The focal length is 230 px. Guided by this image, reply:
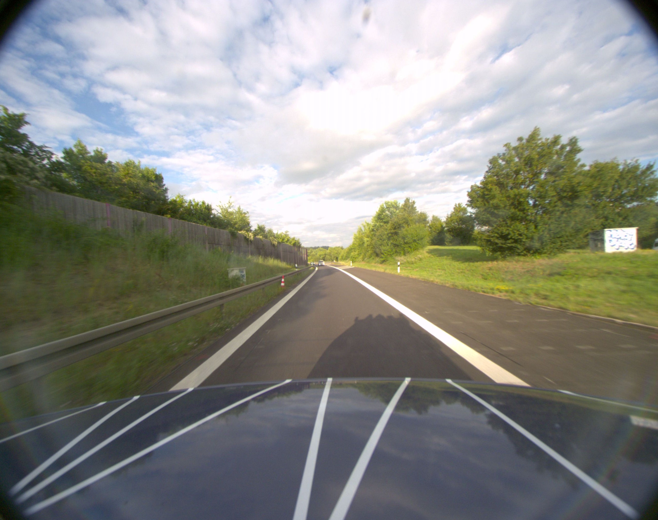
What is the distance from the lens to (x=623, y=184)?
16741 millimetres

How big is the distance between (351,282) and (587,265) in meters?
12.2

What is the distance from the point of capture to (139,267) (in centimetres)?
932

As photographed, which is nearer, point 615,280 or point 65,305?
point 65,305

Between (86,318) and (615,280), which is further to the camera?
(615,280)

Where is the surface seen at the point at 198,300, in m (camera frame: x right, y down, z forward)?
(-4.66, 1.34, 8.18)

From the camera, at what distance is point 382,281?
16.0 m

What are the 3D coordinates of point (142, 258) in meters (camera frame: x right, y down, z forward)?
(-7.81, -0.18, 9.59)

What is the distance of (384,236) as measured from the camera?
4013 cm

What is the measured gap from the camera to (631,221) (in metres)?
17.0

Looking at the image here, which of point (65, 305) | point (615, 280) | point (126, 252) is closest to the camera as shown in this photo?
point (65, 305)

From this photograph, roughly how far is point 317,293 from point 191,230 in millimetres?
12960

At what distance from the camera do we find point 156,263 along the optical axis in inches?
402

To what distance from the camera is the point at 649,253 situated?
12.1 meters

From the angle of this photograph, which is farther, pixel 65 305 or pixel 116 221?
pixel 116 221

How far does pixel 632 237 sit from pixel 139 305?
24.7 metres

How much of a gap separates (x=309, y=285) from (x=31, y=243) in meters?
11.7

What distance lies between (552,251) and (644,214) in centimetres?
1085

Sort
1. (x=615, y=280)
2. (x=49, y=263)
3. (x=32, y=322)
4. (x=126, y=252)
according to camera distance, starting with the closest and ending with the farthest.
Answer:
(x=32, y=322)
(x=49, y=263)
(x=615, y=280)
(x=126, y=252)

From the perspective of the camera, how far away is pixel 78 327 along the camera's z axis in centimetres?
515

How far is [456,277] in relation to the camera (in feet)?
51.0

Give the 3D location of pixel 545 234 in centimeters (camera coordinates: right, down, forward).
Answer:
(1143, -149, 1225)

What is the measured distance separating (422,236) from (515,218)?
58.3 ft
